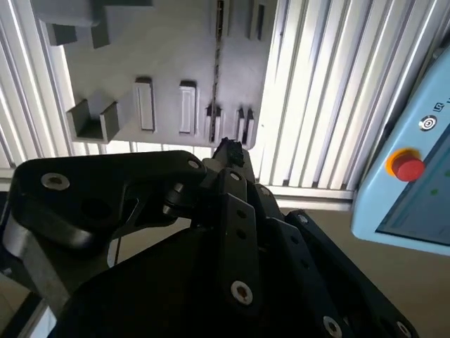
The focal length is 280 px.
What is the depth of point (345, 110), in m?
0.318
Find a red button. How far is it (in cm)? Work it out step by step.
Location: (408, 168)
Opposite edges: (395, 159), (419, 177)
Size in pixels = √((419 - 395)² + (177 - 159)²) = 30 px
Actual size ≈ 3.1 cm
Distance from the camera = focal length × actual size / size in pixels = 280 × 3.1 / 30 = 28.9 cm
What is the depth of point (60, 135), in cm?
33.6
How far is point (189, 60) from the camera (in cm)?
28.3
